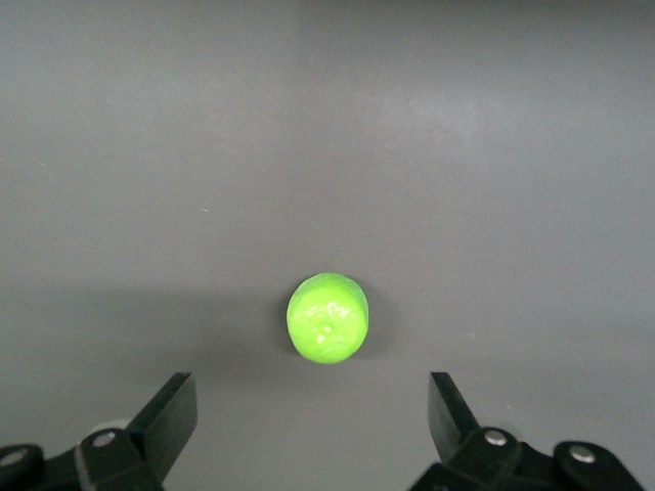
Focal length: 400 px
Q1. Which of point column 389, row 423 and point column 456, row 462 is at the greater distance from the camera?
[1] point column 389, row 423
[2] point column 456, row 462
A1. [1] point column 389, row 423

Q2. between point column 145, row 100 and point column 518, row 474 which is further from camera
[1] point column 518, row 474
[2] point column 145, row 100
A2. [2] point column 145, row 100

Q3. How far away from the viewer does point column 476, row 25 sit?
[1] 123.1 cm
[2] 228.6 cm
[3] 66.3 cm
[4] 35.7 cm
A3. [4] 35.7 cm

